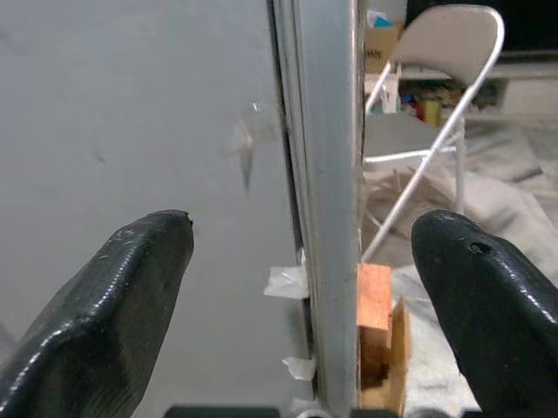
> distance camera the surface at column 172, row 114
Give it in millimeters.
224 millimeters.
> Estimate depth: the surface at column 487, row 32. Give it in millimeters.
932 millimeters or so.
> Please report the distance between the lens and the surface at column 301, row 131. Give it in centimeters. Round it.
Somewhere near 22 centimeters.
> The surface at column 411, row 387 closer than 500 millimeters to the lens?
Nope
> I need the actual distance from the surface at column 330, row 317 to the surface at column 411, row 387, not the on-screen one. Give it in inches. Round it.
Just about 28 inches.
